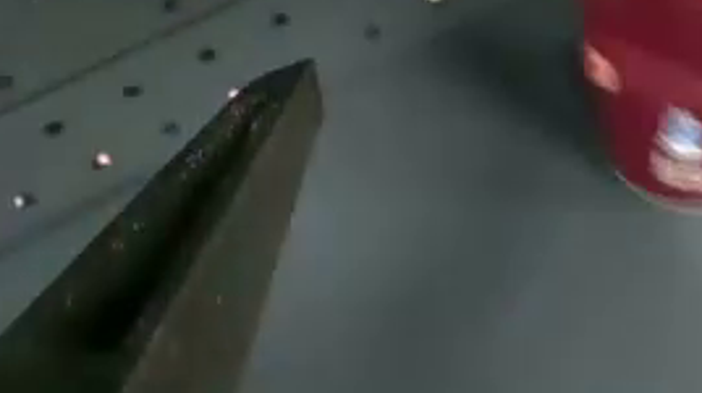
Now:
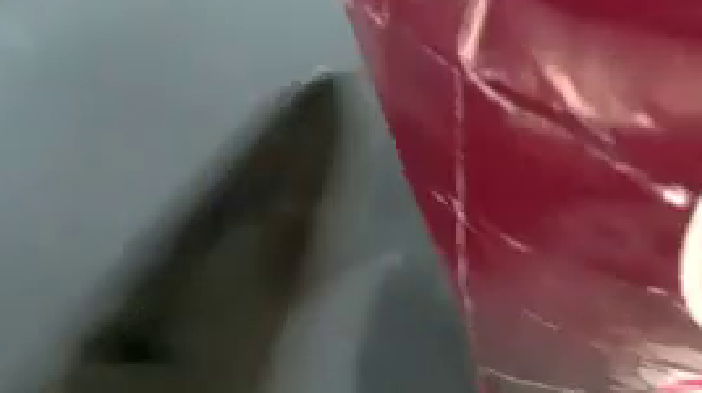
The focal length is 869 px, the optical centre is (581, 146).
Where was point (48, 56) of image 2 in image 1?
[296, 309]
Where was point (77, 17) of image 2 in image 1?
[320, 270]
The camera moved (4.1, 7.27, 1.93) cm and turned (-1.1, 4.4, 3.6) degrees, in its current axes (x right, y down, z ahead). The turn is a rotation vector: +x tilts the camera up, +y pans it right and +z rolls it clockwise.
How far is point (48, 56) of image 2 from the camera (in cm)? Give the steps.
In image 1: (296, 309)
Lens distortion: small
With the camera's turn undone = (296, 309) rotated by (1.1, -4.4, -3.6) degrees = (232, 316)
Disparity in y = 316 - 56 = 260 px
Pixels from centre = 316 - 146 = 170 px
Depth = (focal length * move down - pixels from centre * move ahead) / disparity = (869 * 7.27 - 170 * 1.93) / 260 = (6317.63 - 328.1) / 260 = 5989.53 / 260 = 23.0 cm
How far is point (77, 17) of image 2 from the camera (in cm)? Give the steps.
In image 1: (320, 270)
Lens distortion: small
With the camera's turn undone = (320, 270) rotated by (1.1, -4.4, -3.6) degrees = (254, 275)
Disparity in y = 275 - 17 = 258 px
Pixels from centre = 275 - 146 = 129 px
Depth = (focal length * move down - pixels from centre * move ahead) / disparity = (869 * 7.27 - 129 * 1.93) / 258 = (6317.63 - 248.97) / 258 = 6068.66 / 258 = 23.5 cm
